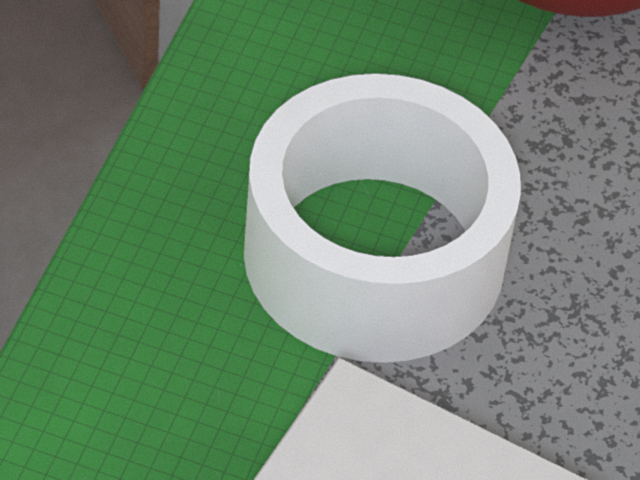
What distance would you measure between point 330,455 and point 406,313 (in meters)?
0.08

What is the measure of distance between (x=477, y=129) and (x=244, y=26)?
0.14m

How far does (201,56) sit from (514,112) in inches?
5.05

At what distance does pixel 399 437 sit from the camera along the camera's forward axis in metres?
0.86

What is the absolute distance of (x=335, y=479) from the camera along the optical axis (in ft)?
2.80

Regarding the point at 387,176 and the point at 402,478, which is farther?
the point at 387,176

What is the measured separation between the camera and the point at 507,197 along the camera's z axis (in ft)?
3.04

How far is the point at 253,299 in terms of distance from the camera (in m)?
0.95

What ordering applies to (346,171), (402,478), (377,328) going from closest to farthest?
1. (402,478)
2. (377,328)
3. (346,171)

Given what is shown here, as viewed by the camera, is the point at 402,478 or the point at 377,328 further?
the point at 377,328

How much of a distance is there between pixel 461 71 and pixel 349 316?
6.13 inches

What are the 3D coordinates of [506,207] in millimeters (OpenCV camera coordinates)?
(68, -12, 923)

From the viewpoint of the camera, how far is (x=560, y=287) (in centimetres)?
96.3

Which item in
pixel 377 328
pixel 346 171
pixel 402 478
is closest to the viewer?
pixel 402 478

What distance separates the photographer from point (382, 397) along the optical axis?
874 millimetres

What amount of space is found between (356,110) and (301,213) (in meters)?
0.05

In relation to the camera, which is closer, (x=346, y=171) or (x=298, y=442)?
(x=298, y=442)

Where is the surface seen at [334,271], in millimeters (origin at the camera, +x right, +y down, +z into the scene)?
(5, 11, 899)

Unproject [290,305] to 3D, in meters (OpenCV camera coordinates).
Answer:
(-0.011, 0.024, 0.929)

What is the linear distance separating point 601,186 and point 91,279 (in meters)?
0.20

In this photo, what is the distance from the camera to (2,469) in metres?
0.90

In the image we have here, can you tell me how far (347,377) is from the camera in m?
0.88

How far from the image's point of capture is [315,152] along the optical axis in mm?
963
